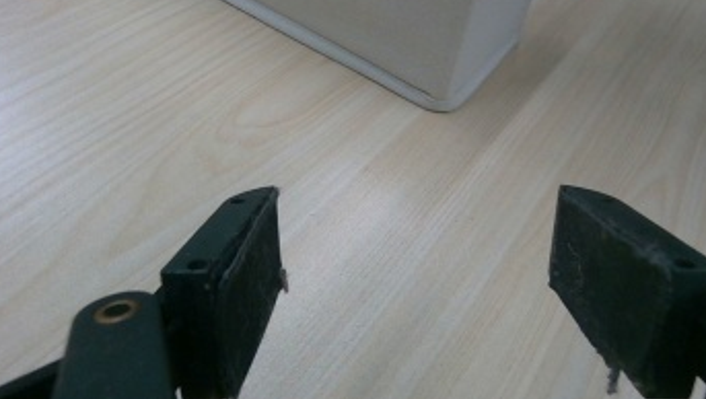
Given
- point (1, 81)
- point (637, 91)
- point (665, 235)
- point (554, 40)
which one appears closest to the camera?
point (665, 235)

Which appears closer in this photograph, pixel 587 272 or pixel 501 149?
pixel 587 272

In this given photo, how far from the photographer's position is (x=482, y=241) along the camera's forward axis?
8.22 inches

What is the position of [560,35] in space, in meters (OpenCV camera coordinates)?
(0.145, -0.114, 0.299)

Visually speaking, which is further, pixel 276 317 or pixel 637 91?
pixel 637 91

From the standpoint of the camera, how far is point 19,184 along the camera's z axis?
0.215 meters

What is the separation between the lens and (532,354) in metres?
0.181

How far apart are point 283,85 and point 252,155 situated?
0.175 ft

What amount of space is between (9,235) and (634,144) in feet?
1.039

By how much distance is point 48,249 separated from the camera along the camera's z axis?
0.197m

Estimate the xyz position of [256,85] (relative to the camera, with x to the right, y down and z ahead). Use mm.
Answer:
(-55, -66, 258)

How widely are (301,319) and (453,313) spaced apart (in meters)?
0.064

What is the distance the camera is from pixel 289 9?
0.878ft

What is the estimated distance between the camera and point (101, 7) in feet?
0.954

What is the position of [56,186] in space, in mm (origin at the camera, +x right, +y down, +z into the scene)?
(-138, -6, 215)

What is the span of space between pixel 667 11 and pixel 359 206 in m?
0.301

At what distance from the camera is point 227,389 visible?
0.239 feet

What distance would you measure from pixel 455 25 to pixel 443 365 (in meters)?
0.151

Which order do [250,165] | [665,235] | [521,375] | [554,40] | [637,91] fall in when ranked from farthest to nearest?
[554,40]
[637,91]
[250,165]
[521,375]
[665,235]

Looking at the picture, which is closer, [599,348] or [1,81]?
[599,348]

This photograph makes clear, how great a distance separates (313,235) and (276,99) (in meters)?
0.090

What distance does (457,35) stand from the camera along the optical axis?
208 mm

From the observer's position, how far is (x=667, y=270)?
0.066 m
